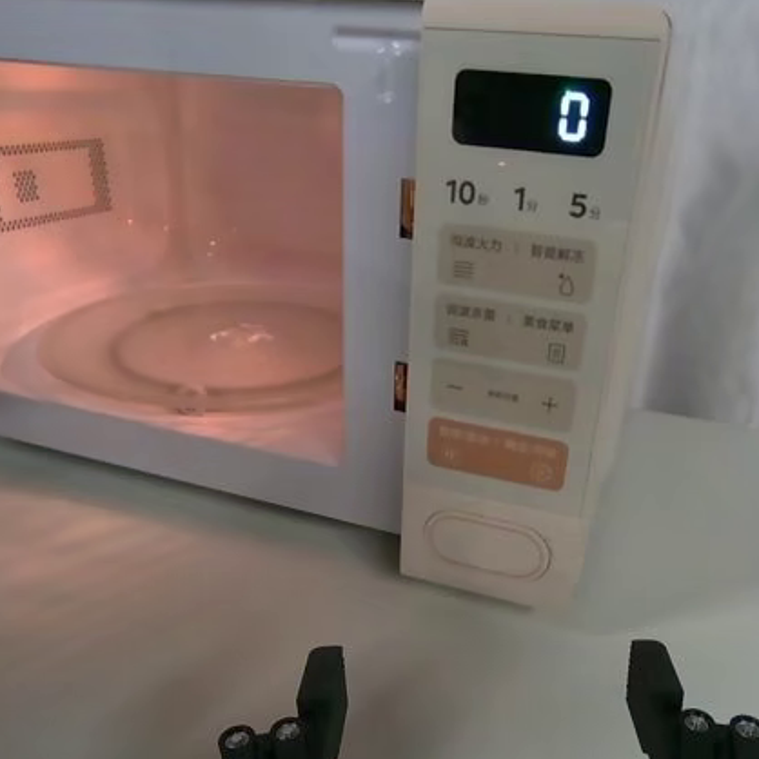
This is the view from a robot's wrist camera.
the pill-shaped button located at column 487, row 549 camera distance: 32 centimeters
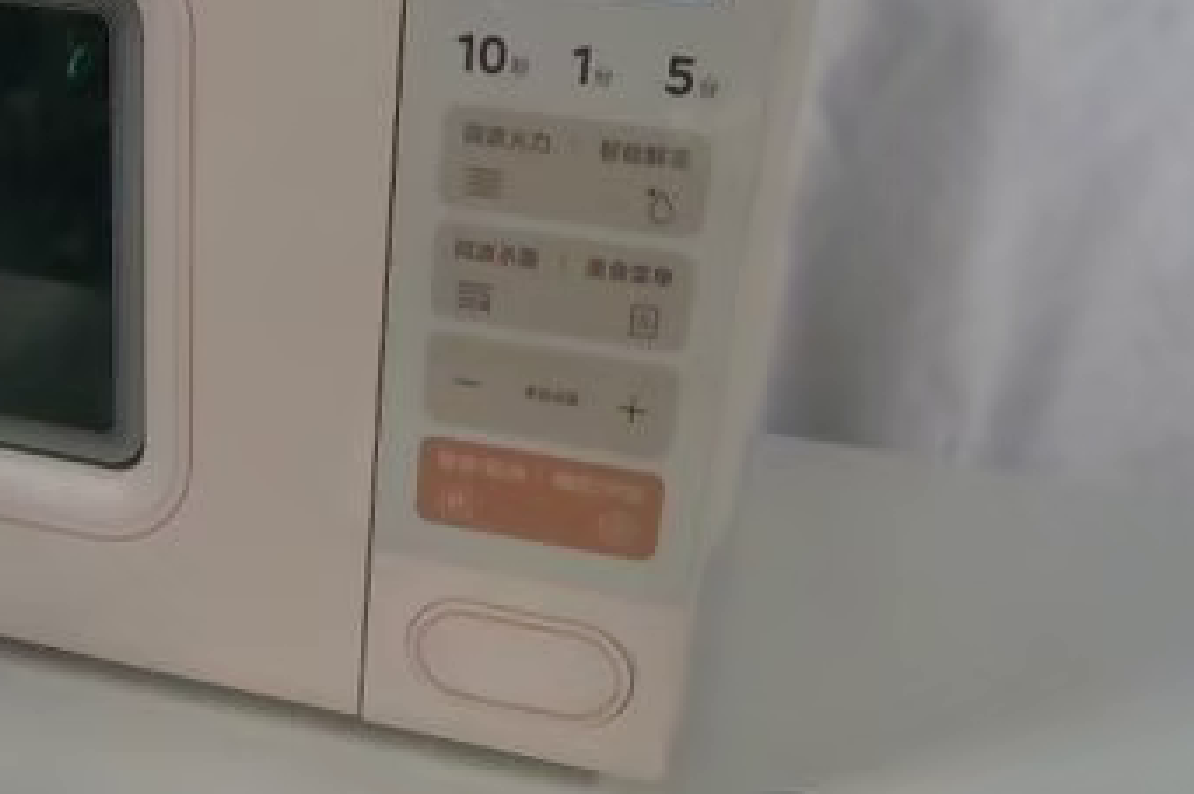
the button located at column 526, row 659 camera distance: 34 centimeters
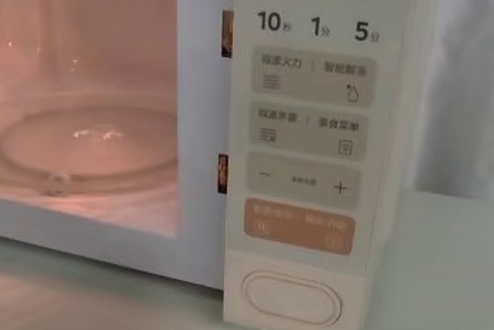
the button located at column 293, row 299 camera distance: 31 centimeters
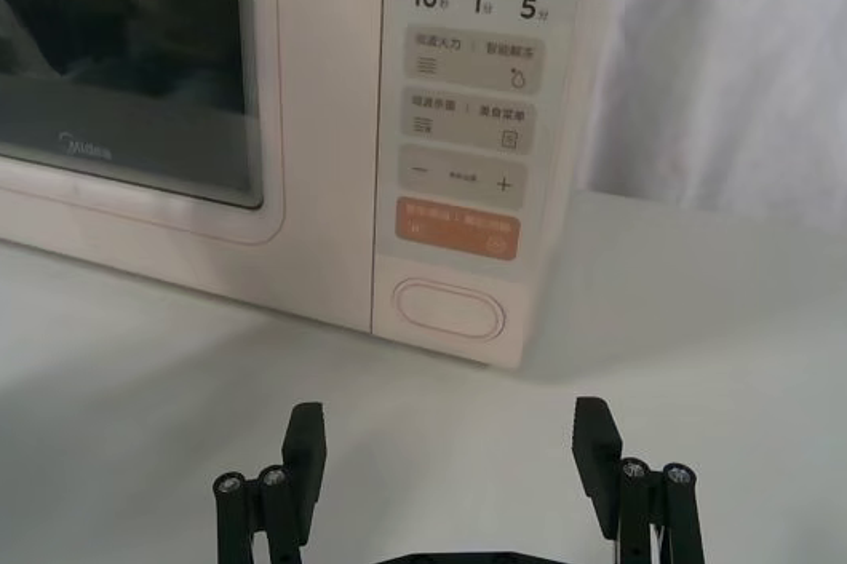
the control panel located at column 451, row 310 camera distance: 31 centimeters
